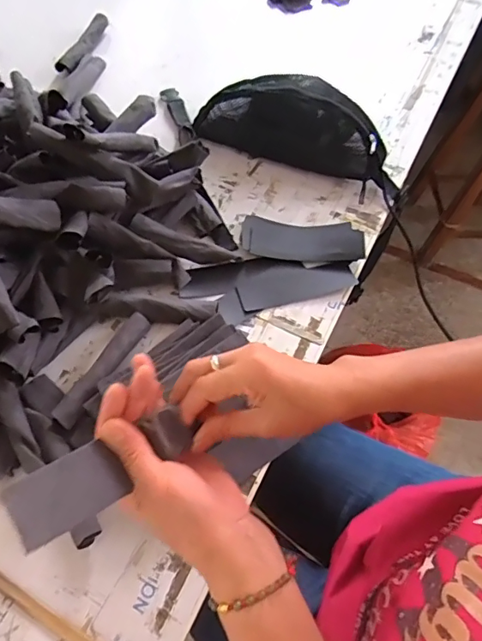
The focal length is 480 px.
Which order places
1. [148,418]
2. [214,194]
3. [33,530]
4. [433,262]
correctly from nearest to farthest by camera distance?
[33,530] < [148,418] < [214,194] < [433,262]

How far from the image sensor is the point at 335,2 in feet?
3.123

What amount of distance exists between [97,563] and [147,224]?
380 millimetres

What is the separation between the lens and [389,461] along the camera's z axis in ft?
1.924

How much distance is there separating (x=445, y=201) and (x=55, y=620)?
171.2 cm

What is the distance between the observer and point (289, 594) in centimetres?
32.8

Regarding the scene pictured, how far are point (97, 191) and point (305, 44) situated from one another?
678mm

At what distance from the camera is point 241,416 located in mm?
361

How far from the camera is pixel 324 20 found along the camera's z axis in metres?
0.961

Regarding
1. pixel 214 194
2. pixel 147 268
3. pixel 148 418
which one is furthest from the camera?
pixel 214 194

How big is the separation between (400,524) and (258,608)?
0.176m

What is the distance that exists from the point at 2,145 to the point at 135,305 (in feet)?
0.732

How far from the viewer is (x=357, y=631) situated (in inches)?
14.50

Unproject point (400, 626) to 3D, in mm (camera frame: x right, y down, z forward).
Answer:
(101, 195, 312)

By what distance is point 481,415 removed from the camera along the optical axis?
41.0 centimetres

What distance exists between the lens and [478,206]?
59.54 inches

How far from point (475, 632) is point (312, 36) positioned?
1.023m

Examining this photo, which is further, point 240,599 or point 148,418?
point 148,418

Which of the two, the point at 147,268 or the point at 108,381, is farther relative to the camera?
the point at 147,268

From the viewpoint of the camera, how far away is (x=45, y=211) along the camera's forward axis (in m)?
0.525

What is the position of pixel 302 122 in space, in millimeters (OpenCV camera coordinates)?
(88, -290, 713)

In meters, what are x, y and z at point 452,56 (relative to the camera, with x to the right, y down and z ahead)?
(0.376, -0.473, 0.887)

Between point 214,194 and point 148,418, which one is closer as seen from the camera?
point 148,418
